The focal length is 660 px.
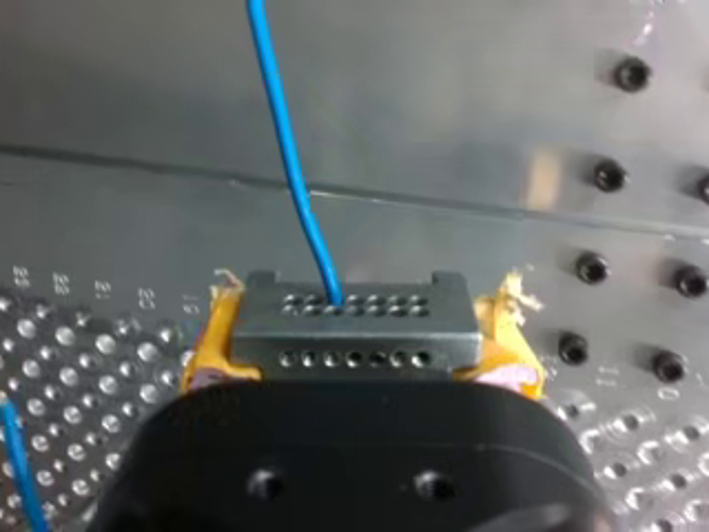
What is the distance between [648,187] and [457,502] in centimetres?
16.6

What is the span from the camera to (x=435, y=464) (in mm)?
74

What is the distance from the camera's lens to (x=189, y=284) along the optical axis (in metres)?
0.264

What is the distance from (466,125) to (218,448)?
0.162 metres

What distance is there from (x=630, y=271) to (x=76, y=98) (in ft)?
0.680

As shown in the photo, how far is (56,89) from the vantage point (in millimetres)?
252

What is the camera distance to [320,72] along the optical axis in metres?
0.222

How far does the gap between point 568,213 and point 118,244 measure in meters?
0.172

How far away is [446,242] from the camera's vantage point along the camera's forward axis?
230 millimetres

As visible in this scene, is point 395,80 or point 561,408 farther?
point 561,408

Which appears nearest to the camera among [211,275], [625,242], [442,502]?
[442,502]

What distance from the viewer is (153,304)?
27.2cm

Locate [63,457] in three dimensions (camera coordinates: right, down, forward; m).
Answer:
(-0.138, 0.091, 0.314)

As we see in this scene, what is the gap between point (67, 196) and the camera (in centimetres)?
26.6

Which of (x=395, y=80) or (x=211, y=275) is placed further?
(x=211, y=275)

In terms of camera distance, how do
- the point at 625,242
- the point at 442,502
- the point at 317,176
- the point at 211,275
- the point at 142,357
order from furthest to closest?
1. the point at 142,357
2. the point at 211,275
3. the point at 317,176
4. the point at 625,242
5. the point at 442,502

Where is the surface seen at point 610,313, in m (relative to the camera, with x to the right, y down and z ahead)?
(0.085, 0.016, 0.222)

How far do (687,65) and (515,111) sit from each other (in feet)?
0.162

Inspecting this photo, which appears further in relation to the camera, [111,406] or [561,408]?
[111,406]

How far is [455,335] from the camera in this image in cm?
11.0

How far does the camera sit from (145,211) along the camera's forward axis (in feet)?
0.847

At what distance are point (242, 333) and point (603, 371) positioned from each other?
15.9cm

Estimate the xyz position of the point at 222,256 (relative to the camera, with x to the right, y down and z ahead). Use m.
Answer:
(-0.051, -0.004, 0.255)
